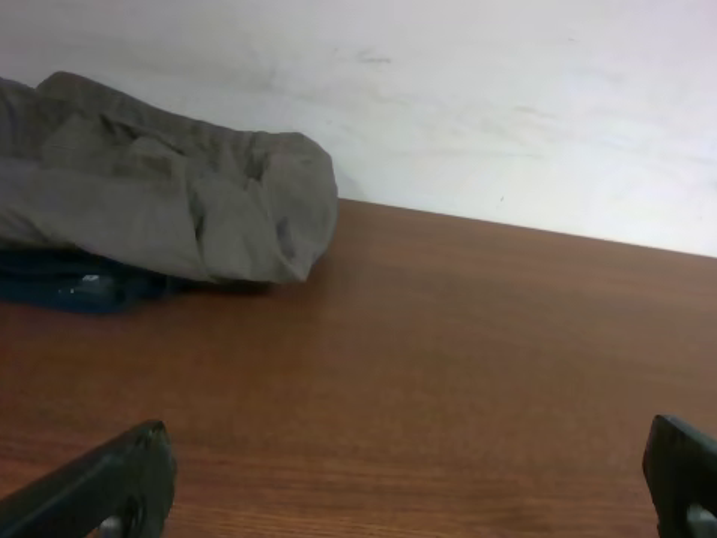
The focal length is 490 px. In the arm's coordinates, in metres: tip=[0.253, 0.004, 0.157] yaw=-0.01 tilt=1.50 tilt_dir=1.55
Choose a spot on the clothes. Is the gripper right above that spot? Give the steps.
Clothes: pixel (128, 181)
Going straight down, the gripper lands: below the picture
Gap right in the picture: about -0.213 m
Gap up in the picture: about 0.303 m
Picture right, in the arm's axes = (cos(yaw), sin(yaw)) = (cos(-0.01), sin(-0.01)) = (1.000, -0.010)
Picture up, in the arm's axes = (-sin(yaw), cos(yaw)) = (0.010, 1.000)
Move = gap right * picture right + gap up * picture up = -0.213 * (1.000, -0.010) + 0.303 * (0.010, 1.000) = (-0.210, 0.305) m
Goal = tip + move = (0.253, 0.004) + (-0.210, 0.305) = (0.043, 0.309) m
Distance to move = sqrt((-0.210)^2 + 0.305^2) = 0.370 m
Lined up (within 0.02 m)? 0.370 >= 0.02, so no
